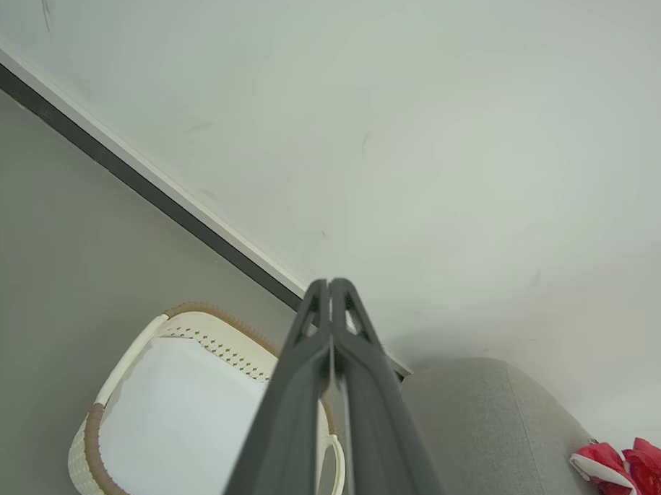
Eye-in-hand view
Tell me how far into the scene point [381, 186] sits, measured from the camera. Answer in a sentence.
I'd say 61.5 centimetres.
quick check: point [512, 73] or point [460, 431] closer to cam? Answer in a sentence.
Point [512, 73] is closer.
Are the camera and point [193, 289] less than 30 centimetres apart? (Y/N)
N
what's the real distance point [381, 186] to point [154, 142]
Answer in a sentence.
I'd say 39.8 centimetres.
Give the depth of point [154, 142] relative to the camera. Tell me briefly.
Roughly 60.7 centimetres from the viewpoint.
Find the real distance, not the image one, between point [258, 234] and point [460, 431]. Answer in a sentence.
They're about 50.7 centimetres apart.
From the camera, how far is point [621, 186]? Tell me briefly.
Around 57.1 centimetres.
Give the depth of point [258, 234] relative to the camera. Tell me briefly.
69.9 centimetres.
